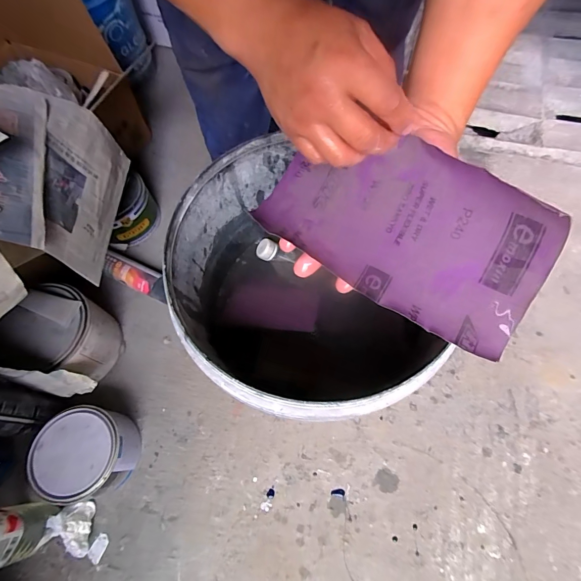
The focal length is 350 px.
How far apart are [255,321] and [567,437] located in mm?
586

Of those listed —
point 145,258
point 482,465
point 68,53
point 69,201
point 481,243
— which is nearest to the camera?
point 481,243

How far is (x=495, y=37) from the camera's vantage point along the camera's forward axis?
0.845ft

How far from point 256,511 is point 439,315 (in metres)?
0.488

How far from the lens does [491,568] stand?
53.8 cm

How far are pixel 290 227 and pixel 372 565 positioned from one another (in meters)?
0.550

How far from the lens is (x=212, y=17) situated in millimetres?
246

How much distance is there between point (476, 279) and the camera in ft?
0.872

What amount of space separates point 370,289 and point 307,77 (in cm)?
15.8

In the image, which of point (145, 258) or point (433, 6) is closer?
point (433, 6)

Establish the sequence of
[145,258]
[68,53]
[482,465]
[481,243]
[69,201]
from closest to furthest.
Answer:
[481,243] < [69,201] < [482,465] < [145,258] < [68,53]

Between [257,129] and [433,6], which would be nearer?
[433,6]

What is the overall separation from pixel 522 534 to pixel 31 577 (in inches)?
30.14

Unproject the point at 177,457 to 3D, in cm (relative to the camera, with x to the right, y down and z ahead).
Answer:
(-19.6, 29.1, 60.7)

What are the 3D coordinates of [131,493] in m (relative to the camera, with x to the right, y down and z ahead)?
(-0.266, 0.339, 0.584)

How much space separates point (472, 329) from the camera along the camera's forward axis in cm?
26.3

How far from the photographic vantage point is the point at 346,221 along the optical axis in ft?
1.000

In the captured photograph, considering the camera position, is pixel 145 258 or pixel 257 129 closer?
pixel 257 129

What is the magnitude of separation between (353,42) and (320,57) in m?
0.023

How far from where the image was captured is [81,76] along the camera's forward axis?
977 millimetres

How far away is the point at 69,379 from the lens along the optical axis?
543 millimetres

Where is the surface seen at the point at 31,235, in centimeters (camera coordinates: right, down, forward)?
(-31.4, -6.7, 42.4)

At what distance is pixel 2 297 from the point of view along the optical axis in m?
0.384
